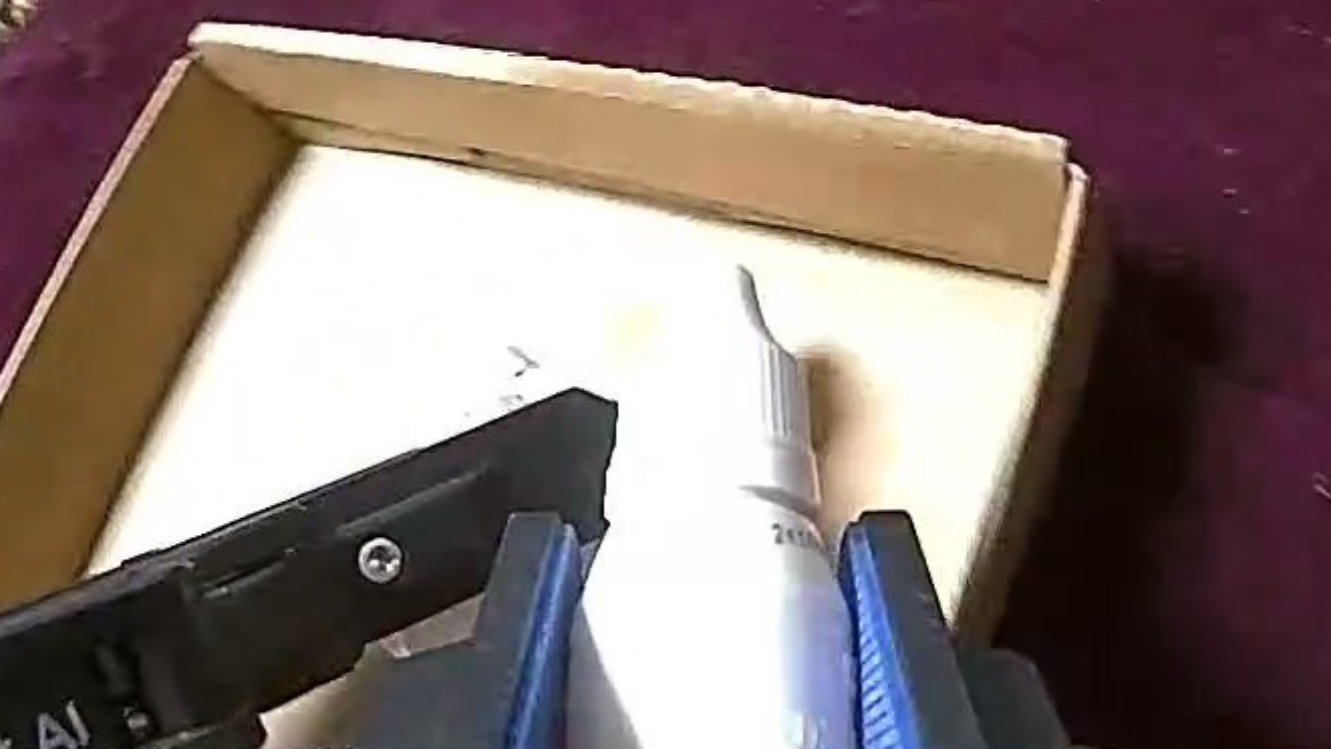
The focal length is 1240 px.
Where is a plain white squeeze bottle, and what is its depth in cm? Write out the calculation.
Pixel: (715, 649)
Edges: (584, 588), (838, 588)
Span in pixels = 838 - 584 = 254 px
Real span ≈ 2.2 cm
Depth = focal length · real span / span in pixels = 1240 · 2.2 / 254 = 10.7 cm
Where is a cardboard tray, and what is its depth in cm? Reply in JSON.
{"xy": [345, 248], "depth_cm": 25.2}
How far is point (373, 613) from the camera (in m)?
0.118
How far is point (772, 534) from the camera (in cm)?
10.9
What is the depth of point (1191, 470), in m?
0.161
